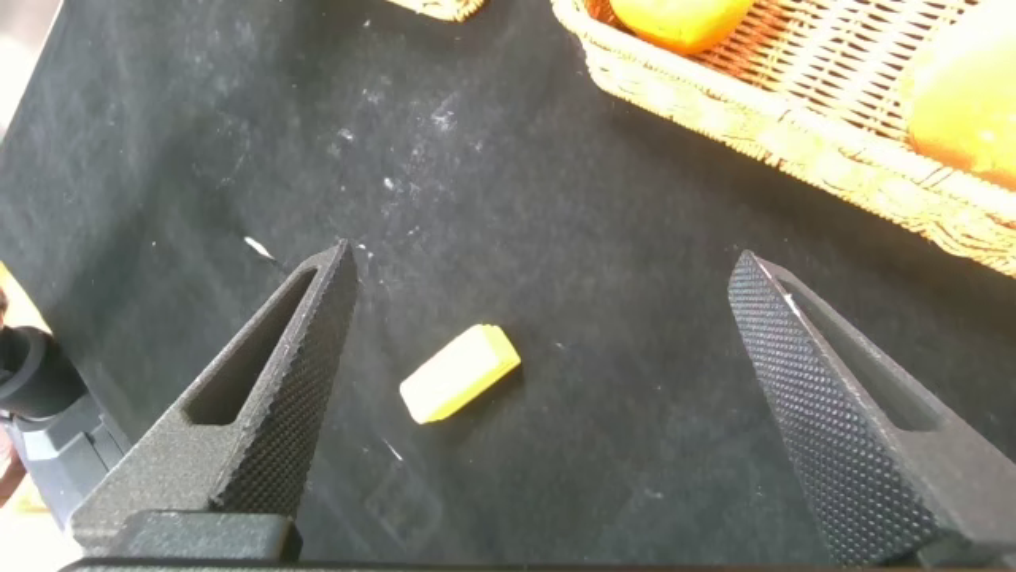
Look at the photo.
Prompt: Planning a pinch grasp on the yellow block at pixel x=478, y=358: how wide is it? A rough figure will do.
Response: It's about 3 centimeters across.

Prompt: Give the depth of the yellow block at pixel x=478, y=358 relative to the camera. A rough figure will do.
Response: Roughly 29 centimeters from the viewpoint.

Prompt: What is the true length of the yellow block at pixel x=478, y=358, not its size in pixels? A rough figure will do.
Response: It's about 7 centimeters long.

